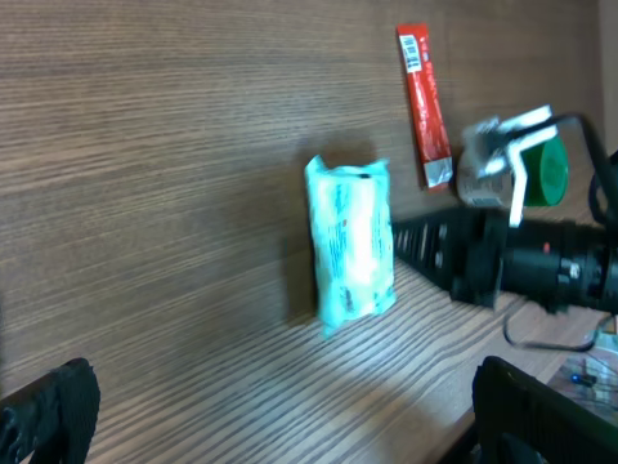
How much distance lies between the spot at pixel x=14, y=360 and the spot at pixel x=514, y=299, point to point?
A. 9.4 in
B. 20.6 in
B.

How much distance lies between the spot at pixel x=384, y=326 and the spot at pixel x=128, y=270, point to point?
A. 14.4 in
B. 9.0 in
B.

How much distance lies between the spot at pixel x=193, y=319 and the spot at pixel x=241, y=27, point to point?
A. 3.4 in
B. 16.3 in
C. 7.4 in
C.

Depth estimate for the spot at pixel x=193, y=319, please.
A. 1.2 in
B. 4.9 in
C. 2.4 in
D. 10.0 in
D.

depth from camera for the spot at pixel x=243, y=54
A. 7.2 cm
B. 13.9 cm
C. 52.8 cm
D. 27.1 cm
D.

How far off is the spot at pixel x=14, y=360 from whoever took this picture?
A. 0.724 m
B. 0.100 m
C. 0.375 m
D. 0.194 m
D.

